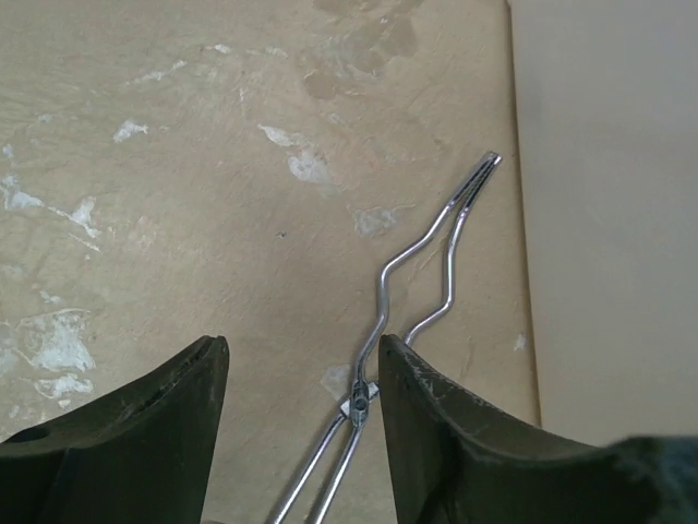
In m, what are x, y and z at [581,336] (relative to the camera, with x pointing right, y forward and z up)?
(0.107, 0.221, -0.035)

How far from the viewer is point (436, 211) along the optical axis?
8.35 inches

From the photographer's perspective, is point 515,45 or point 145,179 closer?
point 145,179

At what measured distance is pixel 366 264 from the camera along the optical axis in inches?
8.01

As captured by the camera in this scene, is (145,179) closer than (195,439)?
No

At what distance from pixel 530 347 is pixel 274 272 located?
0.123 m

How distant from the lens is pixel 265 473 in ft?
0.621

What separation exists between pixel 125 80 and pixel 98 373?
117 mm

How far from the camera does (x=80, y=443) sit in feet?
0.208

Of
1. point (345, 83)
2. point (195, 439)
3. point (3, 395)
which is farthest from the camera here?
point (345, 83)

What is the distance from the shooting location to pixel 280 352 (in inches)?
7.61

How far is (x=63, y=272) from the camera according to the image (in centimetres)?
17.5

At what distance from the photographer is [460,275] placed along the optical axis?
0.213m

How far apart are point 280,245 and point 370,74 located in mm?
85

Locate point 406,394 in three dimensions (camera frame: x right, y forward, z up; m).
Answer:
(0.012, 0.098, -0.027)

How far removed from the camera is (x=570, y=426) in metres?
0.221

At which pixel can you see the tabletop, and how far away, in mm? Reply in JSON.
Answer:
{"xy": [74, 164], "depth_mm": 178}
